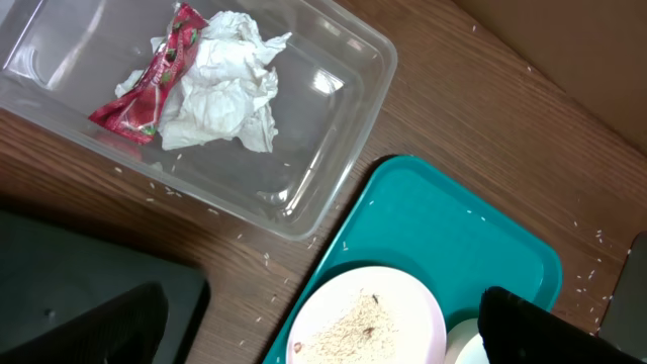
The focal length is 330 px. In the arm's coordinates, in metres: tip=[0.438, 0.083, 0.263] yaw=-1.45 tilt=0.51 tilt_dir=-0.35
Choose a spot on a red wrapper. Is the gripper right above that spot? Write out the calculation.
Red wrapper: at (142, 96)
Where the gripper would land: (269, 222)
Error right in the picture ~ -0.106 m
Error up in the picture ~ 0.106 m
Picture right, in the arm's axes = (cos(yaw), sin(yaw)) = (cos(-1.45), sin(-1.45)) = (0.121, -0.993)
Picture up, in the arm's axes = (-sin(yaw), cos(yaw)) = (0.993, 0.121)
Move = error right * picture right + error up * picture up = -0.106 * (0.121, -0.993) + 0.106 * (0.993, 0.121) = (0.092, 0.118) m
Goal = tip + move = (0.438, 0.083) + (0.092, 0.118) = (0.530, 0.201) m
Length of the move = sqrt(0.092**2 + 0.118**2) = 0.150 m
Lined up (within 0.02 m)? 0.150 >= 0.02, so no
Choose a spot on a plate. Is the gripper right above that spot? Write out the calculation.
Plate: at (364, 319)
Where the gripper would land: (269, 222)
Error right in the picture ~ 0.115 m
Error up in the picture ~ -0.124 m
Picture right, in the arm's axes = (cos(yaw), sin(yaw)) = (cos(-1.45), sin(-1.45)) = (0.121, -0.993)
Picture up, in the arm's axes = (-sin(yaw), cos(yaw)) = (0.993, 0.121)
Move = error right * picture right + error up * picture up = 0.115 * (0.121, -0.993) + (-0.124) * (0.993, 0.121) = (-0.109, -0.129) m
Goal = tip + move = (0.438, 0.083) + (-0.109, -0.129) = (0.329, -0.046) m
Length of the move = sqrt((-0.109)**2 + (-0.129)**2) = 0.169 m
Lined up (within 0.02 m)? 0.169 >= 0.02, so no
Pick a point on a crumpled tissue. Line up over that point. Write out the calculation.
Crumpled tissue: at (222, 86)
Where the gripper would land: (269, 222)
Error right in the picture ~ -0.040 m
Error up in the picture ~ 0.120 m
Picture right, in the arm's axes = (cos(yaw), sin(yaw)) = (cos(-1.45), sin(-1.45)) = (0.121, -0.993)
Picture up, in the arm's axes = (-sin(yaw), cos(yaw)) = (0.993, 0.121)
Move = error right * picture right + error up * picture up = -0.040 * (0.121, -0.993) + 0.120 * (0.993, 0.121) = (0.114, 0.054) m
Goal = tip + move = (0.438, 0.083) + (0.114, 0.054) = (0.552, 0.137) m
Length of the move = sqrt(0.114**2 + 0.054**2) = 0.126 m
Lined up before the move (within 0.02 m)? 0.126 >= 0.02, so no
